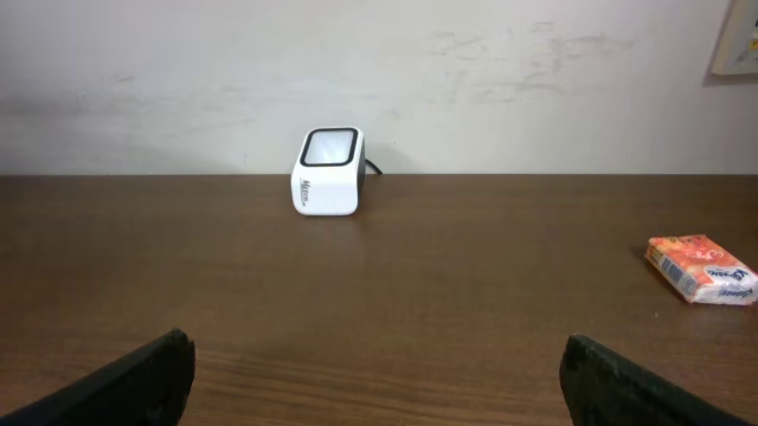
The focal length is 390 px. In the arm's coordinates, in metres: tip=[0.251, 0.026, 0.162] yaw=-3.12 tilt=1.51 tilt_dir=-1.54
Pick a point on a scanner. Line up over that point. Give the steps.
Scanner: at (328, 173)
Spot straight below the gripper: below the image
Gap right in the image ≈ -0.073 m
Gap up in the image ≈ 0.400 m
Image right, in the arm's axes = (cos(yaw), sin(yaw)) = (cos(-3.12), sin(-3.12)) = (-1.000, -0.022)
Image up, in the arm's axes = (-sin(yaw), cos(yaw)) = (0.022, -1.000)
Move = gap right × image right + gap up × image up = -0.073 × (-1.000, -0.022) + 0.400 × (0.022, -1.000) = (0.082, -0.398) m
New position = tip + move = (0.251, 0.026) + (0.082, -0.398) = (0.333, -0.372) m
Distance to move = √(0.082² + (-0.398)²) = 0.406 m
Lined up before moving (within 0.02 m)? 0.406 ≥ 0.02, so no
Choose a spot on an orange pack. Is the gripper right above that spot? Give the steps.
Orange pack: at (701, 269)
Spot straight below the gripper: below the image
Gap right in the image ≈ 0.281 m
Gap up in the image ≈ 0.213 m
Image right, in the arm's axes = (cos(yaw), sin(yaw)) = (cos(-3.12), sin(-3.12)) = (-1.000, -0.022)
Image up, in the arm's axes = (-sin(yaw), cos(yaw)) = (0.022, -1.000)
Move = gap right × image right + gap up × image up = 0.281 × (-1.000, -0.022) + 0.213 × (0.022, -1.000) = (-0.276, -0.219) m
New position = tip + move = (0.251, 0.026) + (-0.276, -0.219) = (-0.025, -0.193) m
Distance to move = √((-0.276)² + (-0.219)²) = 0.352 m
Lined up (within 0.02 m)? 0.352 ≥ 0.02, so no
